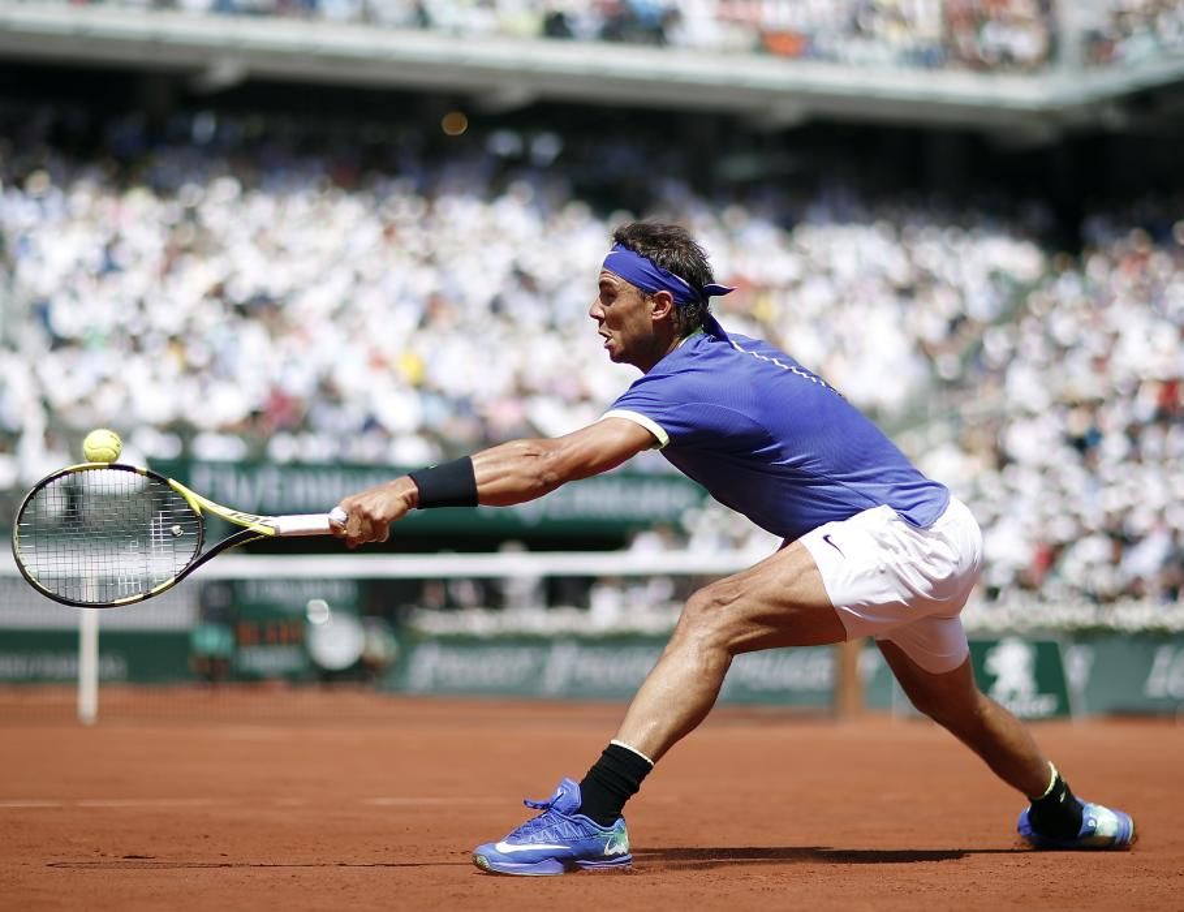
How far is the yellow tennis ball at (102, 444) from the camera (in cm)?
571.1
